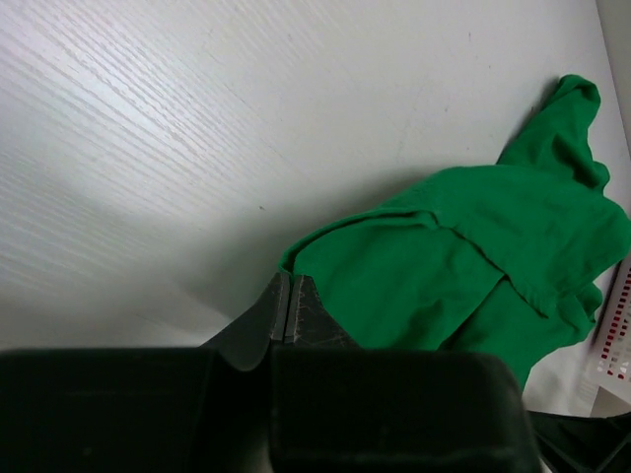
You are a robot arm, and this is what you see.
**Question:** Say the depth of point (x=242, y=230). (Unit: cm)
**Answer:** Around 20 cm.

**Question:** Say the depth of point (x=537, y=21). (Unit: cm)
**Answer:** Around 34 cm.

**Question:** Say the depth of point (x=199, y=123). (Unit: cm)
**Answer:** Around 17 cm.

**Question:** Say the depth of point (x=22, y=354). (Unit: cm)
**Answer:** Around 3 cm.

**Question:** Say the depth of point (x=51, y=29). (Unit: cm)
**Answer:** Around 14 cm.

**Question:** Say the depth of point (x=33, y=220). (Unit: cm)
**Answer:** Around 14 cm.

